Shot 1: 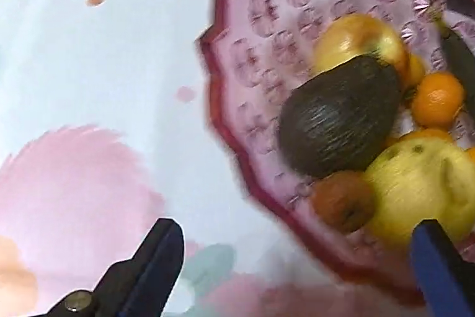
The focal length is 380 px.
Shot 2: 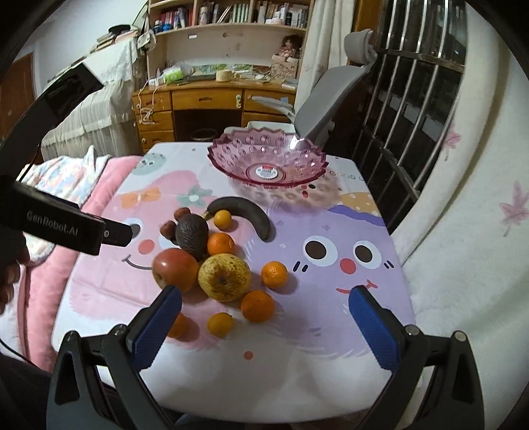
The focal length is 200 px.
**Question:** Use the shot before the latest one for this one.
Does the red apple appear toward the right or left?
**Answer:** right

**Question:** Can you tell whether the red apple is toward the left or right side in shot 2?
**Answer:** left

